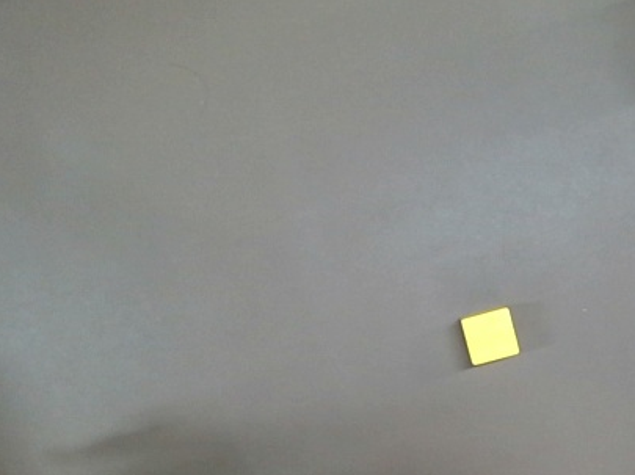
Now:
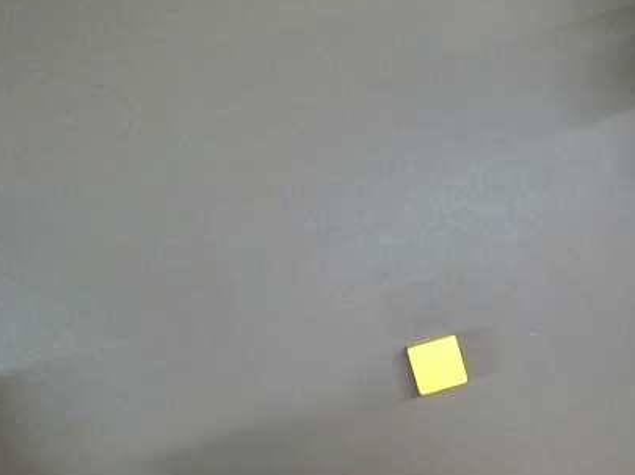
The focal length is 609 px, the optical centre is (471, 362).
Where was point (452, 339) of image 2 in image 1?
[505, 312]
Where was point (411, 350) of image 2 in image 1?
[465, 322]
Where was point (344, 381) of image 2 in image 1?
[399, 351]
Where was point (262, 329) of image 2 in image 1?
[323, 299]
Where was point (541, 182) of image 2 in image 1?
[597, 159]
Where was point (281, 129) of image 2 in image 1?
[345, 106]
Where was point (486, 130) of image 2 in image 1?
[544, 108]
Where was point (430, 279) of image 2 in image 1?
[485, 254]
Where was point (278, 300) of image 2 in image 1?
[339, 271]
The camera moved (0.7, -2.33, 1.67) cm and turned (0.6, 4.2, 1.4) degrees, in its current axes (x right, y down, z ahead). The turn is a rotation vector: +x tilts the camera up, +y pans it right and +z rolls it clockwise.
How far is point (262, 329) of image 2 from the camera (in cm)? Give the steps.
Same point in image 1: (323, 299)
Lens distortion: small
Corrected for the turn = (323, 299) rotated by (-0.6, -4.2, -1.4) degrees = (273, 308)
Shift in y = 308 - 329 = -21 px
Pixels from centre = 308 - 362 = -54 px
Depth = (focal length * move down - pixels from centre * move ahead) / shift = (609 * (-2.33) - (-54) * 1.67) / (-21) = (-1418.97 - (-90.18)) / (-21) = -1328.79 / (-21) = 63.3 cm
